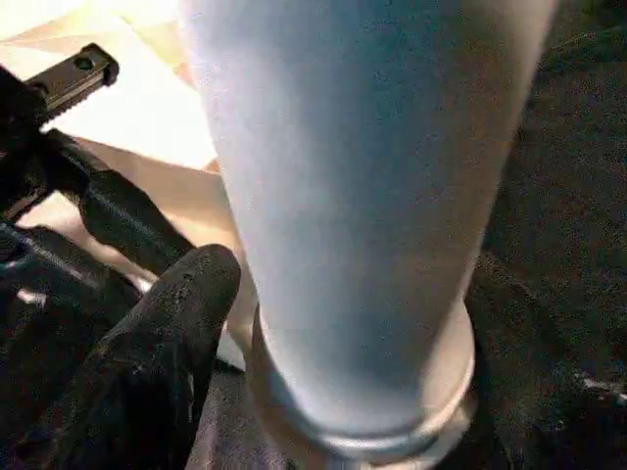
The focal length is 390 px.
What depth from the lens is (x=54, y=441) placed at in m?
0.055

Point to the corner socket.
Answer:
(362, 391)
